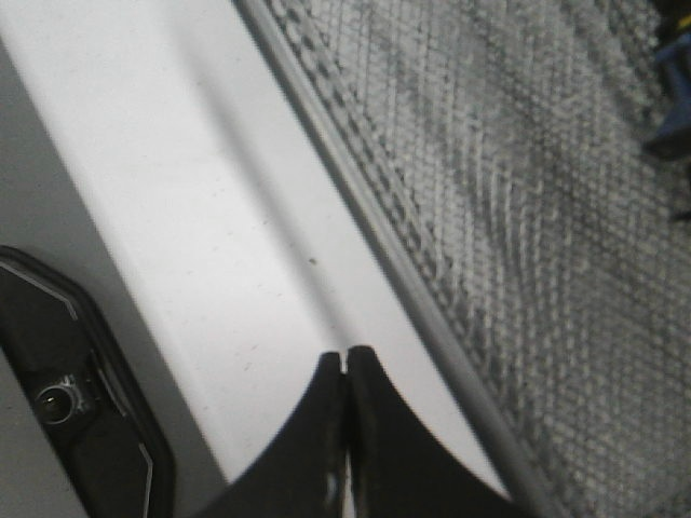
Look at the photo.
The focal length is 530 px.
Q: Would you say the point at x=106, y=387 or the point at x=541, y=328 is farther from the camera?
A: the point at x=106, y=387
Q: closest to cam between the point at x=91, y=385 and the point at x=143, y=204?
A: the point at x=143, y=204
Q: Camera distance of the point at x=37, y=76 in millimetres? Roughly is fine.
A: around 196 mm
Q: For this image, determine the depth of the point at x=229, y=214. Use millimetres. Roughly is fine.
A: around 196 mm
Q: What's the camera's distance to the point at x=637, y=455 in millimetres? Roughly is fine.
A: around 202 mm
